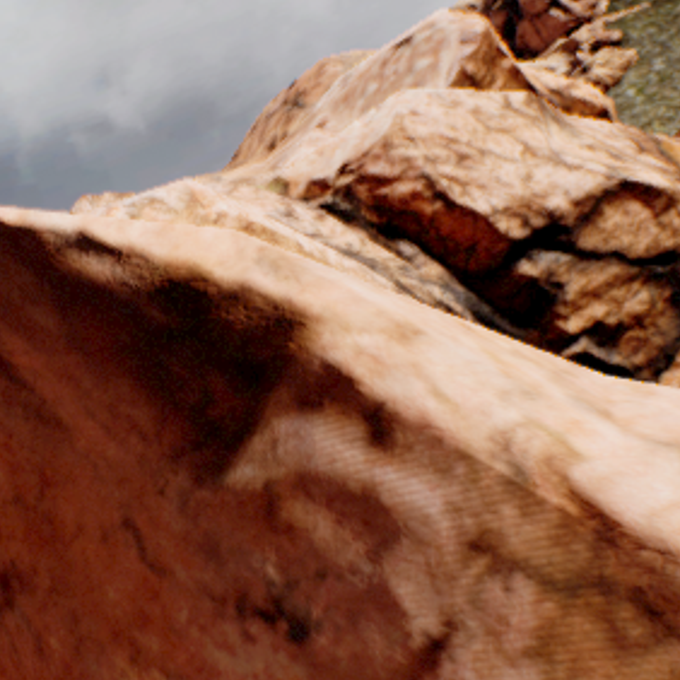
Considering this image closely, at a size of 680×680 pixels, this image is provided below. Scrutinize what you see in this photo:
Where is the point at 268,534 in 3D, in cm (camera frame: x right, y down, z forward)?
(-42, 107, 423)

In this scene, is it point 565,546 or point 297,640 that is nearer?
point 565,546

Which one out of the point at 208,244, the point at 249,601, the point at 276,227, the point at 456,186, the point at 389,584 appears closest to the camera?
the point at 389,584

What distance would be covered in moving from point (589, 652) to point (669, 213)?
15.4 m

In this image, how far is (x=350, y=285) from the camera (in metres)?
4.69

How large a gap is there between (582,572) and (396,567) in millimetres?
826

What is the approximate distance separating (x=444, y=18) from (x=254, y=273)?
20.7 m

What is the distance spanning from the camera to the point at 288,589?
13.7 feet

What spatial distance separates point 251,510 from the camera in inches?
169

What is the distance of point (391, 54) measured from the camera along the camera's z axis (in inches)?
938

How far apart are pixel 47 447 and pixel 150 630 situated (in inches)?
56.5

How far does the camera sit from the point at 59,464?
5041 millimetres

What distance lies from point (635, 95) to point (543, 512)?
72.0 meters

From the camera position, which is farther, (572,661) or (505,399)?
(505,399)

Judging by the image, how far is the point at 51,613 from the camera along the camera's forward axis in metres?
5.09

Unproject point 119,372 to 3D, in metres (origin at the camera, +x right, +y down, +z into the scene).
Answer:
(-1.41, 0.21, 4.68)

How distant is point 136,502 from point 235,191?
533 inches

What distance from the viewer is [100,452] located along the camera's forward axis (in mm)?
4851

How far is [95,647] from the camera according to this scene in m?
4.89

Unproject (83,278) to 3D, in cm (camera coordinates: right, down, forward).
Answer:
(-163, -38, 463)

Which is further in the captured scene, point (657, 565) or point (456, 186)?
point (456, 186)

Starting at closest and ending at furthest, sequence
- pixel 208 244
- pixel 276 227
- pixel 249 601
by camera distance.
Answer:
pixel 249 601 → pixel 208 244 → pixel 276 227

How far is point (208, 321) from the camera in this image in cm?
433
